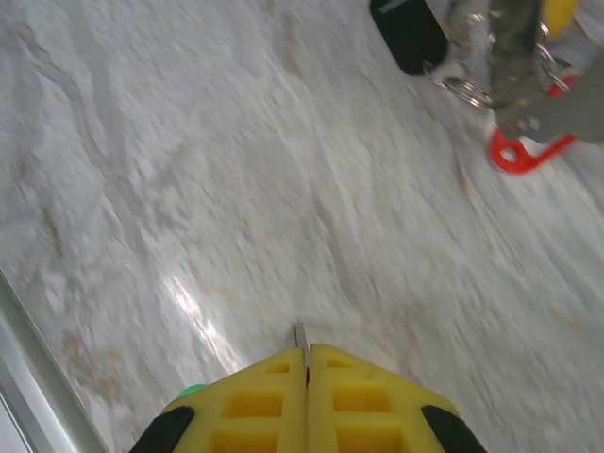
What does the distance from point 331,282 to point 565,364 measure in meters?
0.088

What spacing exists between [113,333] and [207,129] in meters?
0.099

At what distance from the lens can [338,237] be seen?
0.150m

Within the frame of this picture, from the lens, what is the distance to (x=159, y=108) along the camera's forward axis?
0.176m

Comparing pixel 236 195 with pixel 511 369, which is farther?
pixel 236 195

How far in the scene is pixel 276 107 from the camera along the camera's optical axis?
16.5 cm

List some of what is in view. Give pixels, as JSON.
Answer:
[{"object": "green key", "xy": [194, 390]}]

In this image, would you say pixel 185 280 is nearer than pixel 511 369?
No

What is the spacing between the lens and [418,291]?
0.142 meters

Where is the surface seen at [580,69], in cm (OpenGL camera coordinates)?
(11.1, 6.3, -14.6)

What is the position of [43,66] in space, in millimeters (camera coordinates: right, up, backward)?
(-137, 84, -192)

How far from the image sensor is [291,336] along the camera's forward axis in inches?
5.77

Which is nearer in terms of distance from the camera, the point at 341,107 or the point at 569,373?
the point at 569,373

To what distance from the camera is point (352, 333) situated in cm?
14.3

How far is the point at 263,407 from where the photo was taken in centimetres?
7.3

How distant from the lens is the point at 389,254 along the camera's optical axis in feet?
0.478

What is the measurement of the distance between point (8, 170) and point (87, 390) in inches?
4.59

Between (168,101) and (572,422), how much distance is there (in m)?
0.208
